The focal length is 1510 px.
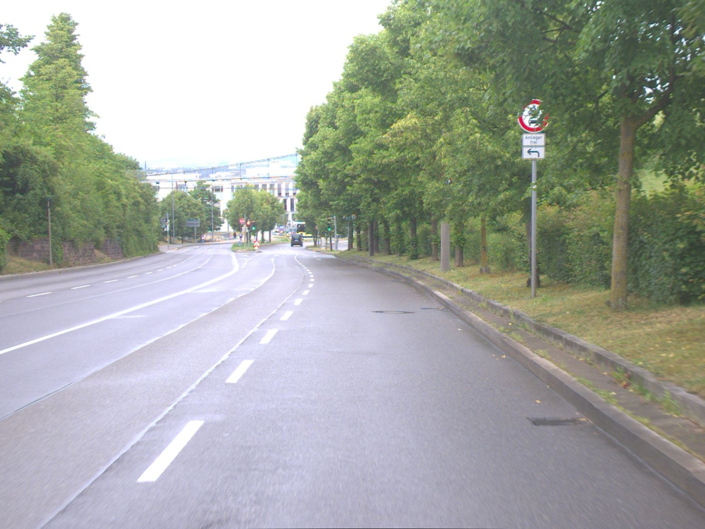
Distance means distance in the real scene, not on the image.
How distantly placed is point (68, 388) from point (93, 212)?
2189 inches

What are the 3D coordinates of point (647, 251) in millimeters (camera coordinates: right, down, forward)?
(4305, -186, 21956)

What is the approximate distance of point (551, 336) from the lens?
20040 mm

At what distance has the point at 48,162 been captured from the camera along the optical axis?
201 feet

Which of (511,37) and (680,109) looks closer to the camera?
(511,37)

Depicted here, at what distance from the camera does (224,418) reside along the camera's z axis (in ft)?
40.6

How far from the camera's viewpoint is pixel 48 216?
201 ft

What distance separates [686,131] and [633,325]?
8.19 feet

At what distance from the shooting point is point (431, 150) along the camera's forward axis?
4801 cm

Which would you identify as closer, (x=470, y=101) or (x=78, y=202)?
(x=470, y=101)

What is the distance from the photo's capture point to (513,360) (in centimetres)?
1807

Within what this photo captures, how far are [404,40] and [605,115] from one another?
27.2m

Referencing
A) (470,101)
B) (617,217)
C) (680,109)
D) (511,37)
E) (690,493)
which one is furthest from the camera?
(470,101)

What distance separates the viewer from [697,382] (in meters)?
12.0

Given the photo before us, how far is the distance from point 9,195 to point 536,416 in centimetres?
4625

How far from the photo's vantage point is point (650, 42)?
20457 millimetres

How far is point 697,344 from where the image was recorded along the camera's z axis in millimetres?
14731

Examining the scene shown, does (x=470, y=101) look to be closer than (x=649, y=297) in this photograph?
No

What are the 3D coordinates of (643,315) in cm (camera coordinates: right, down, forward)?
(377, 66, 1953)

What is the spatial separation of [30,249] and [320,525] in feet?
177

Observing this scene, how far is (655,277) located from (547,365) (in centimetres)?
554

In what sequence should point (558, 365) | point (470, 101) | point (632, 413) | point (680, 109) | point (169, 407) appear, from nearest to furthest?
point (632, 413)
point (169, 407)
point (558, 365)
point (680, 109)
point (470, 101)

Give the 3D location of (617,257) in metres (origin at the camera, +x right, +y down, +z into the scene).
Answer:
(4.46, -0.12, 25.36)
